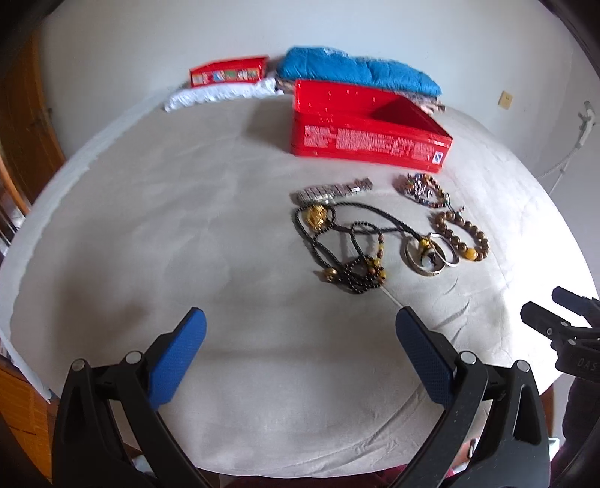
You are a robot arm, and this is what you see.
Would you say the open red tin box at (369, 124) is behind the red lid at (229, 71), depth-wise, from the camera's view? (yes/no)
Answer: No.
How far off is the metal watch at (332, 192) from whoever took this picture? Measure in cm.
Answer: 25.9 cm.
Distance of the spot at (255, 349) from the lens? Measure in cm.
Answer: 15.5 cm.
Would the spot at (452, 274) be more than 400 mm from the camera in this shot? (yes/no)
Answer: No.
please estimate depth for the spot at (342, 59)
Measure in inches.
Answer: 18.8 in.
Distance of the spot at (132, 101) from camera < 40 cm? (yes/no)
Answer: No.
